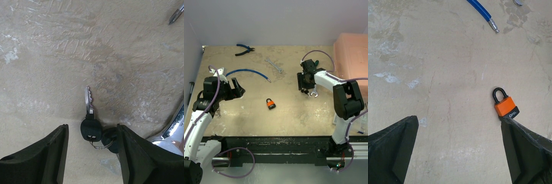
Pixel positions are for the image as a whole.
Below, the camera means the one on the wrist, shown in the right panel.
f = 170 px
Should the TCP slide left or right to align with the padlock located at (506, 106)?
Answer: Right.
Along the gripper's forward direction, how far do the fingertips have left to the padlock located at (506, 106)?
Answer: Around 5.1 in.
